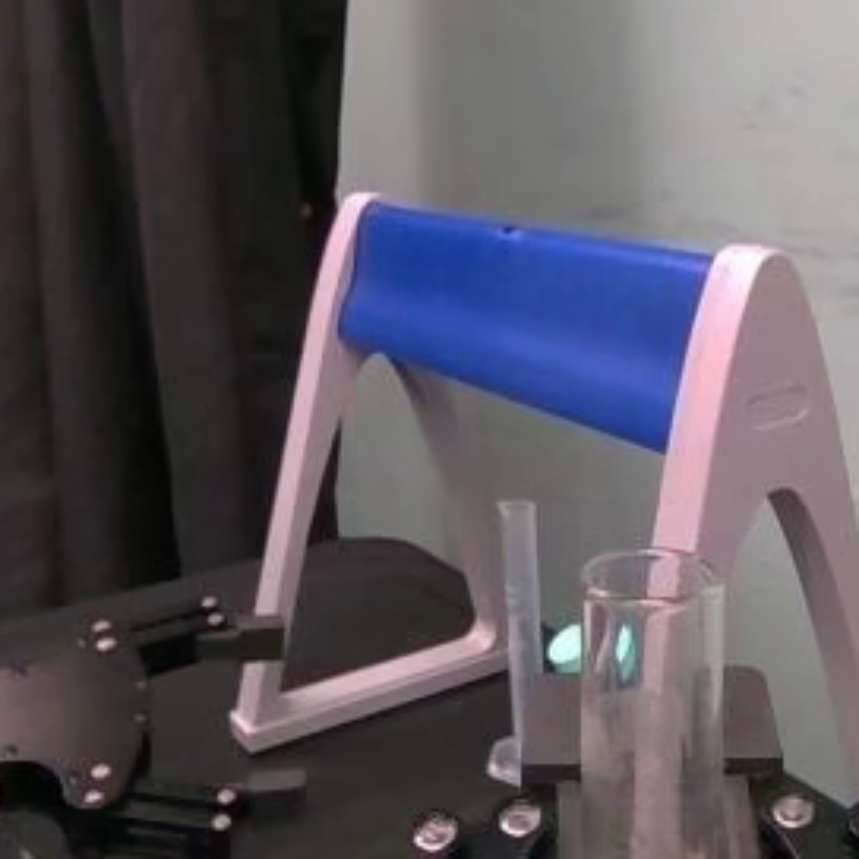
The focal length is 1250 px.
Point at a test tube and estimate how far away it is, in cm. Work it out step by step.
Location: (655, 851)
Opposite edges: (582, 756), (721, 756)
Size in pixels = 721 − 582 = 139 px
Actual size ≈ 1.7 cm
Depth = focal length × actual size / size in pixels = 1250 × 1.7 / 139 = 15.3 cm
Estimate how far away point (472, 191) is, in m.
1.293
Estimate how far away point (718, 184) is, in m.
0.978
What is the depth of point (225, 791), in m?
0.411
